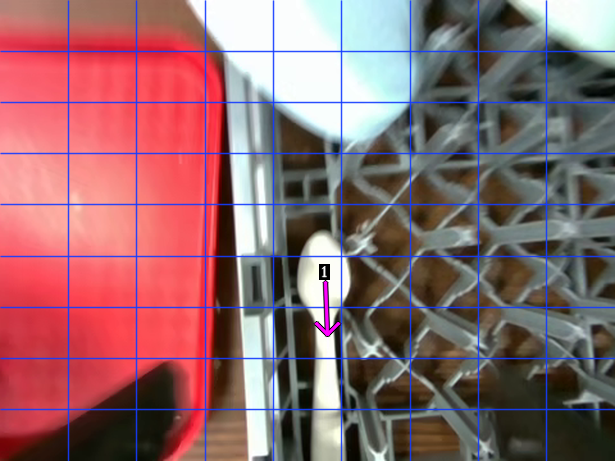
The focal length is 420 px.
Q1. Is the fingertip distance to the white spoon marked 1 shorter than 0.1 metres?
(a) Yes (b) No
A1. (b) No

